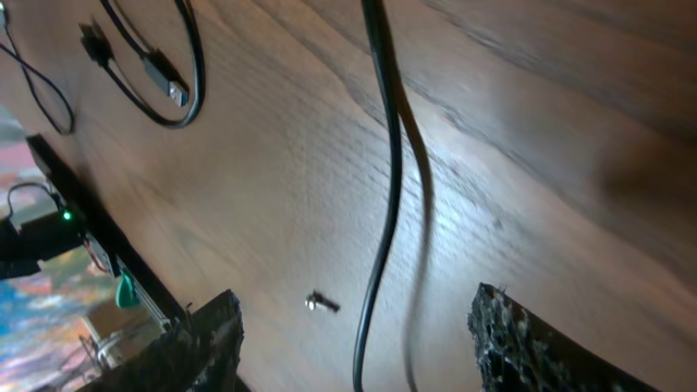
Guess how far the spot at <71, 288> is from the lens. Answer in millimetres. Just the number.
1428
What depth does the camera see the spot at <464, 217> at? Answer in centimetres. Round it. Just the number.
13
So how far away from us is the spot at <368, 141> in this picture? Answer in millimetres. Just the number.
147
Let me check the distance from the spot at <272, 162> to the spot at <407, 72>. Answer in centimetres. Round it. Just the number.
10
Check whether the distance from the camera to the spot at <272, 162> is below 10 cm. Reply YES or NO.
NO
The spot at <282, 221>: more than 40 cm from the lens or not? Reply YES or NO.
NO
